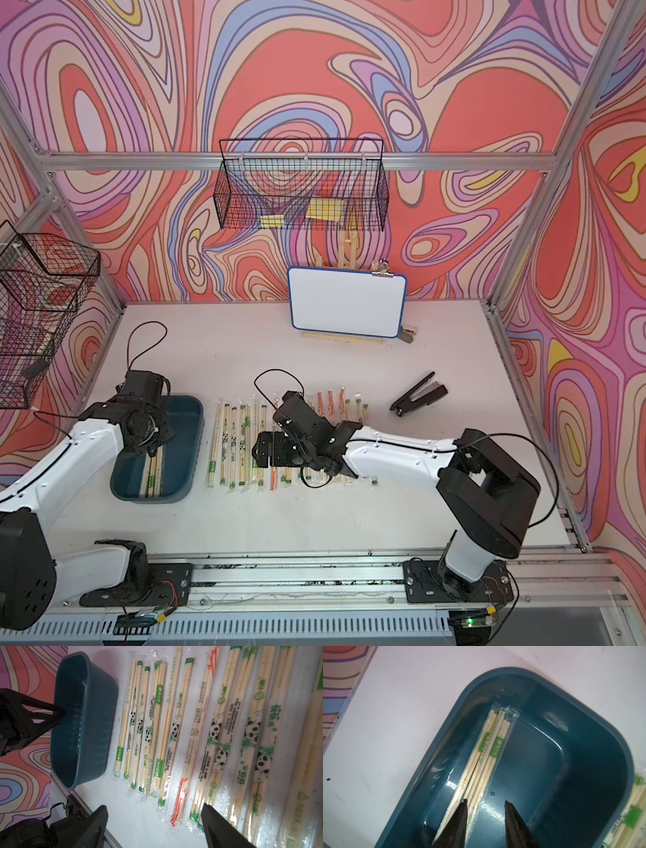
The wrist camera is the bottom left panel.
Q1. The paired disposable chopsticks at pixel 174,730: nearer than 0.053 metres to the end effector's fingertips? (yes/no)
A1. No

